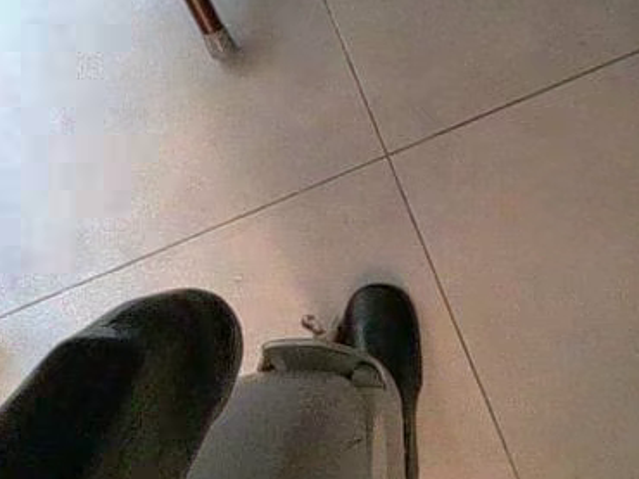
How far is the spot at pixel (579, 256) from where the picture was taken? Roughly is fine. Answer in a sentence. The distance between the lens and the spot at pixel (579, 256) is 61 cm.
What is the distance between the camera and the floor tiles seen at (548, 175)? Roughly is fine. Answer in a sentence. The depth of the floor tiles seen at (548, 175) is 62 cm.
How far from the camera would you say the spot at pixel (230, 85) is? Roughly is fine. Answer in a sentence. The spot at pixel (230, 85) appears at a camera distance of 68 cm.
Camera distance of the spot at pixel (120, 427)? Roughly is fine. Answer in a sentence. The spot at pixel (120, 427) sits 7 cm from the camera.
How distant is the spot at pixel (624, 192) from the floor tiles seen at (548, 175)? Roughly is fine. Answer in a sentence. The floor tiles seen at (548, 175) and the spot at pixel (624, 192) sit about 7 cm from each other.
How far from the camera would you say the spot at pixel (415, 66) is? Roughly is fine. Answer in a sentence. Measured from the camera, the spot at pixel (415, 66) is 64 cm away.
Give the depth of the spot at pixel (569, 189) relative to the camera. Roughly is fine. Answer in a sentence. The spot at pixel (569, 189) appears at a camera distance of 61 cm.
